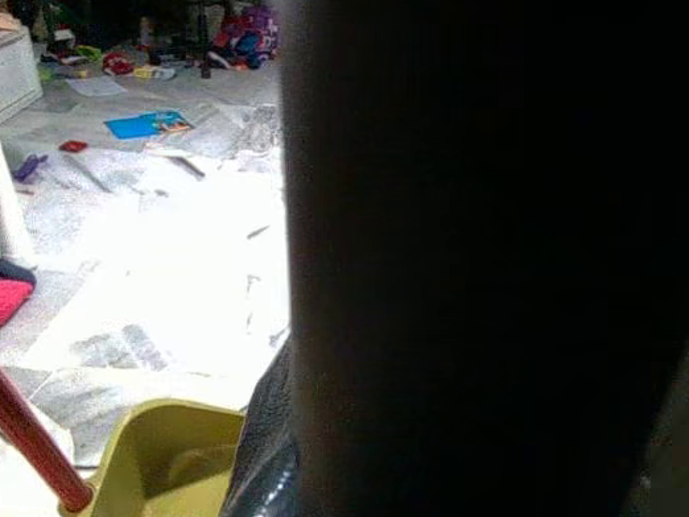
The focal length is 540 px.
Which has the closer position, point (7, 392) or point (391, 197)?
point (391, 197)

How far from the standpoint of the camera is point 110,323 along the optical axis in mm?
1176

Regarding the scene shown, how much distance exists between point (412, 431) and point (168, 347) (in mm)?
1139

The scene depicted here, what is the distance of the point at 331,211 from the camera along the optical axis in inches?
2.59

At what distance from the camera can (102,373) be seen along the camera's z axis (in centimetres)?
106.5

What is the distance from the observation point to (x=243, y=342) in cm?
116.2

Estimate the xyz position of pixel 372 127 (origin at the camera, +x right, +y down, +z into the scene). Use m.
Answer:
(0.003, -0.015, 0.061)

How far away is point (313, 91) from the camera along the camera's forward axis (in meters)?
0.063

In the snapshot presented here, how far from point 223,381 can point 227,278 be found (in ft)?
1.079

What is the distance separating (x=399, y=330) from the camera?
6.6 centimetres

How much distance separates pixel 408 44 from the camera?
0.191 feet

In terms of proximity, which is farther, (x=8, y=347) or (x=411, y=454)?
(x=8, y=347)

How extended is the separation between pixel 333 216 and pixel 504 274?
2.2 centimetres

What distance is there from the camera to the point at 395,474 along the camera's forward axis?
0.240ft

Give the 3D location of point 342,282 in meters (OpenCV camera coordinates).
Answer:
(0.000, 0.003, 0.068)

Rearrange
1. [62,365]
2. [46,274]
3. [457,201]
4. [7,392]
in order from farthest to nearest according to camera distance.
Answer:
[46,274]
[62,365]
[7,392]
[457,201]

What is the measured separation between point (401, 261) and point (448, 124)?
1.7 centimetres

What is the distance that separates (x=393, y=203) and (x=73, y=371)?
115.9 cm

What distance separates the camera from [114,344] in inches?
44.38

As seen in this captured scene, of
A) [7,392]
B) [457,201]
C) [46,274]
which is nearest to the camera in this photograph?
[457,201]

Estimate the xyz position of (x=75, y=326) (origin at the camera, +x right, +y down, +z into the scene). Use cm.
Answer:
(-57.9, 14.6, 116.1)
